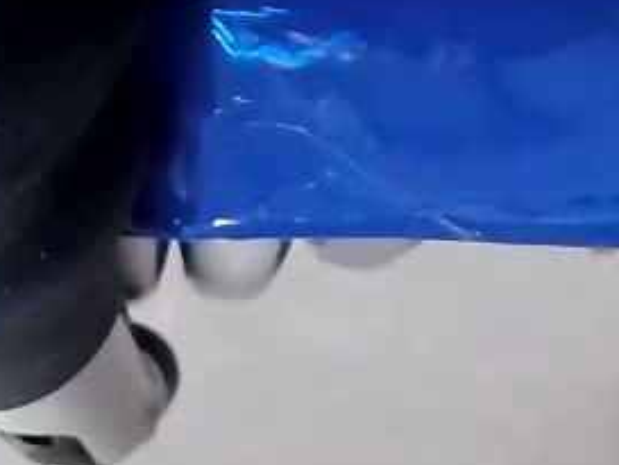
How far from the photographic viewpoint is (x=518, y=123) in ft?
0.251

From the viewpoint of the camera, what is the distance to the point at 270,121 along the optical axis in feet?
0.256

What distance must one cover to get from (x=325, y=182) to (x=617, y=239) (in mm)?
31

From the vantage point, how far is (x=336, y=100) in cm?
7.7

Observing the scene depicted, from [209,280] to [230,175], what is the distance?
3.4 cm

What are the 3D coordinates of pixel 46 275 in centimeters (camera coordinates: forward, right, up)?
(7.3, -2.9, -0.5)

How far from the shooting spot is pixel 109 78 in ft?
0.227

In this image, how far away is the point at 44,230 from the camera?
0.071 metres

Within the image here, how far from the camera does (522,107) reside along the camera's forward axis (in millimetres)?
76

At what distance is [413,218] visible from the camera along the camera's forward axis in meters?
0.079

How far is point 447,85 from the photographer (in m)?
0.076

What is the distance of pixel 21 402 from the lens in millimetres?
91

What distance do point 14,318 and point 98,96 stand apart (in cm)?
2.8

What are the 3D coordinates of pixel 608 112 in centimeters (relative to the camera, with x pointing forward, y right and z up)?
(7.6, 2.8, 1.1)

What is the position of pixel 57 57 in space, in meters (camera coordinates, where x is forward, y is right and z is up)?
(0.062, -0.023, 0.016)
